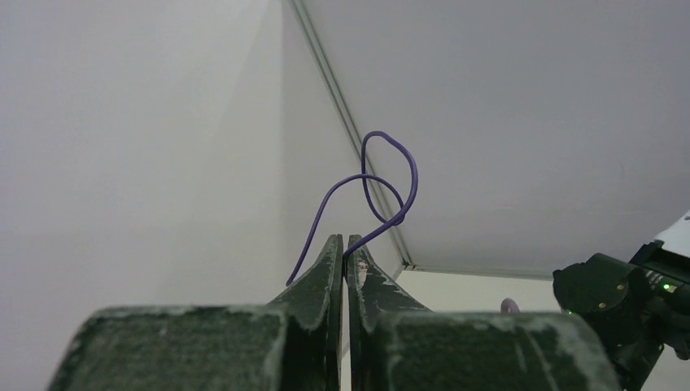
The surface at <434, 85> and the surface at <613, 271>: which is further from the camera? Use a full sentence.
Between the surface at <434, 85> and the surface at <613, 271>, the object deeper in the scene is the surface at <434, 85>.
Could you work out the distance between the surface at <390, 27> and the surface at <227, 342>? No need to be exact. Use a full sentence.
The vector from the surface at <390, 27> to the surface at <227, 342> has a length of 91 cm.
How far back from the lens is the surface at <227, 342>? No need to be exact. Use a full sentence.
Seen from the camera, the surface at <227, 342> lies at a depth of 3 cm.
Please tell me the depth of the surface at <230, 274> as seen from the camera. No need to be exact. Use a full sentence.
The z-distance from the camera to the surface at <230, 274> is 73 cm.
